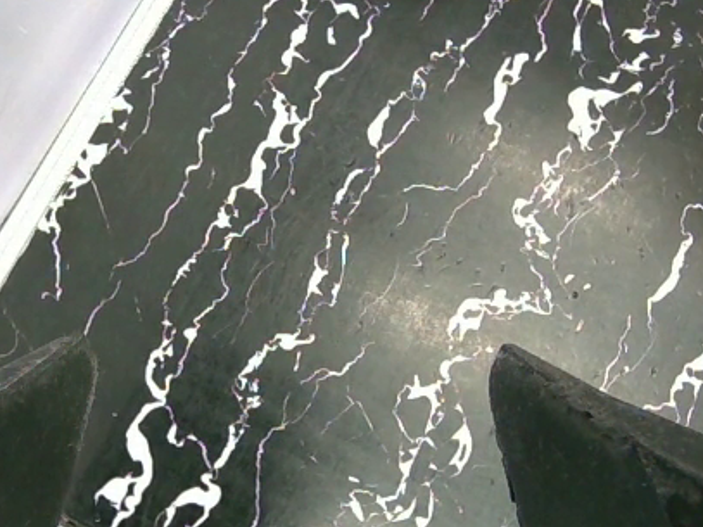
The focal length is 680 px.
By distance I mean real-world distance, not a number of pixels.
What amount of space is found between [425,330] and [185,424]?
5.84 inches

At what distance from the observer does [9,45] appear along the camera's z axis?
332mm

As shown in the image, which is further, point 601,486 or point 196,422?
point 196,422

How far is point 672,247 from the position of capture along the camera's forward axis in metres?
0.425

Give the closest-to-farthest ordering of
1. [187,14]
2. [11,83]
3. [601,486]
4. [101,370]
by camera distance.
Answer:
[601,486] < [11,83] < [101,370] < [187,14]

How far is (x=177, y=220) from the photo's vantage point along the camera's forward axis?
0.392 meters

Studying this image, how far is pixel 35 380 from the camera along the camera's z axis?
11.5cm

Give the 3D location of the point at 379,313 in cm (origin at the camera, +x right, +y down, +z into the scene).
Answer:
(1.5, 2.9, 39.9)

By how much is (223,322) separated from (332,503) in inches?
4.72

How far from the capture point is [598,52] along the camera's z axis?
437 millimetres

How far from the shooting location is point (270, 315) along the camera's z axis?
0.391 meters

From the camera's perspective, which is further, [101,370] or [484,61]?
[484,61]

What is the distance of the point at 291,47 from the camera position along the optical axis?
41.5 cm

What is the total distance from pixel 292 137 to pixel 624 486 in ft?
1.117

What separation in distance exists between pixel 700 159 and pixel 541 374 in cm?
37.0

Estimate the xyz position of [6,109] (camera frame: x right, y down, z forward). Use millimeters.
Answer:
(-190, -85, 357)

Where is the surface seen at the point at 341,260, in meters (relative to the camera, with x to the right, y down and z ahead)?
(-0.007, -0.002, 0.401)

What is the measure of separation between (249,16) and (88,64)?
102 millimetres

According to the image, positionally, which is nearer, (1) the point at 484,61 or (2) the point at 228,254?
(2) the point at 228,254

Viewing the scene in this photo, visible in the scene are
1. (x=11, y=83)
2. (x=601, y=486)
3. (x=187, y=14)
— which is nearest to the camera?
(x=601, y=486)

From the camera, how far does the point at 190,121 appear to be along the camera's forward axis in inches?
15.80

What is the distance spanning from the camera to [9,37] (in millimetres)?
328

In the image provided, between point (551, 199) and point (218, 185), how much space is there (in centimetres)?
20.1
